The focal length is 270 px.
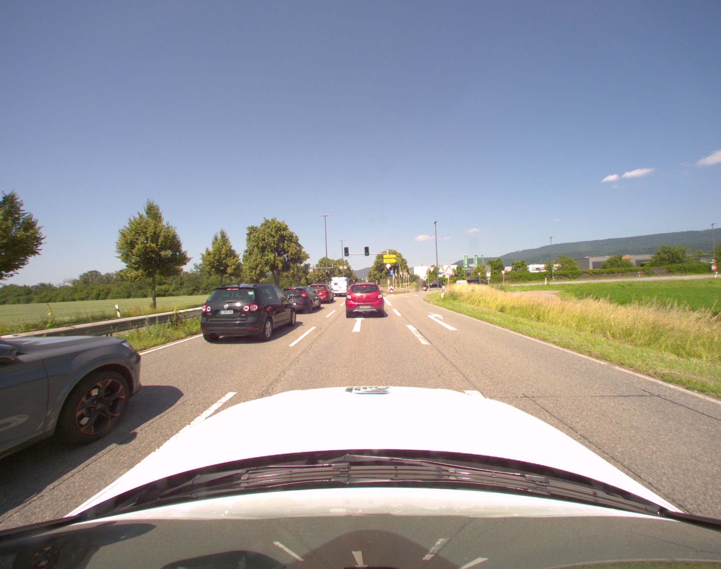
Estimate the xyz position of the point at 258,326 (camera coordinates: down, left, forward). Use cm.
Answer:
(107, 268, 723)

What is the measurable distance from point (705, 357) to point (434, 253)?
37423 millimetres

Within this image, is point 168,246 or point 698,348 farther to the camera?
point 168,246

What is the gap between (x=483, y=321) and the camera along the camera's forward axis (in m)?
10.3

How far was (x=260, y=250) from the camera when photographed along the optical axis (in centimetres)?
5788

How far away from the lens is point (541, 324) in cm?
926

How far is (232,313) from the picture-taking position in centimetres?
719

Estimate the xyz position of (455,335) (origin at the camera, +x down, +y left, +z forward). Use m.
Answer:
(1.42, -2.68, 7.73)

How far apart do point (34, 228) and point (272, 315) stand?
805 inches

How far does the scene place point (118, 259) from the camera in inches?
1043

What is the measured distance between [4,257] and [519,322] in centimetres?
2555

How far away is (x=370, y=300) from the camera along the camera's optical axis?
1193 cm

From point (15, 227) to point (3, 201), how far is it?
2.32 metres

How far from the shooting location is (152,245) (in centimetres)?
2599

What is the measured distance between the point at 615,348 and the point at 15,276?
27.3 metres

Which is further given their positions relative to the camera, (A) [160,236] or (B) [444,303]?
(A) [160,236]

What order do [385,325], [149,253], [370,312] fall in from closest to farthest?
[385,325] → [370,312] → [149,253]

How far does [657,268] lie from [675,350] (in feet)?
256

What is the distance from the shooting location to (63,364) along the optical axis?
8.33 feet

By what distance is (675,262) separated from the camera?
59.5m

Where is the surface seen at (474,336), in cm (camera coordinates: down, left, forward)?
(139, -310, 747)

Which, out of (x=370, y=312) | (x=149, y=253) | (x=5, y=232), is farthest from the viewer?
(x=149, y=253)
